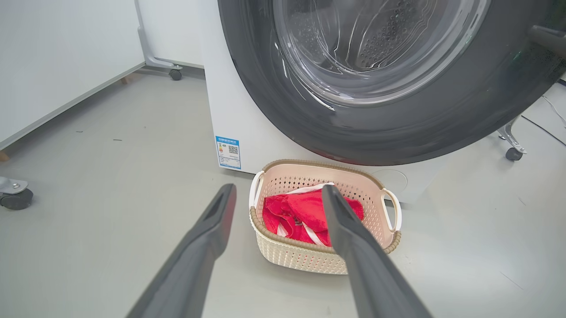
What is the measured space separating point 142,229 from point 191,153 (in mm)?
282

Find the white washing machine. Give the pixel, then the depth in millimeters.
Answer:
[247, 133], 530 millimeters

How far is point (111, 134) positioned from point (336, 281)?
2.603 ft

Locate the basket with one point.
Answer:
(309, 260)

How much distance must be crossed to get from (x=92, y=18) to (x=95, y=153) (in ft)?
1.76

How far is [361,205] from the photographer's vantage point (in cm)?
51.9

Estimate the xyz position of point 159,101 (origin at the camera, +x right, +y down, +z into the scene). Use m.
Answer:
(-0.510, -0.278, 0.864)

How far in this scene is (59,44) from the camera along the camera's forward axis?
0.65 metres

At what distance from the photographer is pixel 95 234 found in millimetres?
423

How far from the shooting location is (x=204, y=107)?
875mm

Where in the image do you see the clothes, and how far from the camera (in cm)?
(300, 212), 45.8 cm

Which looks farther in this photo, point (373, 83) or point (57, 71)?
point (57, 71)

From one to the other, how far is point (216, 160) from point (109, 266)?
367 millimetres

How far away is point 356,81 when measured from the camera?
0.41 metres

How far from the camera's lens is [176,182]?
1.854 feet

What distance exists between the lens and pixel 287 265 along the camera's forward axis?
438 mm

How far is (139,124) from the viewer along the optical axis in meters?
0.73

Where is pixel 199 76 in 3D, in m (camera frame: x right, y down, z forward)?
(-0.427, -0.468, 1.067)

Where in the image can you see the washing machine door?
(442, 119)
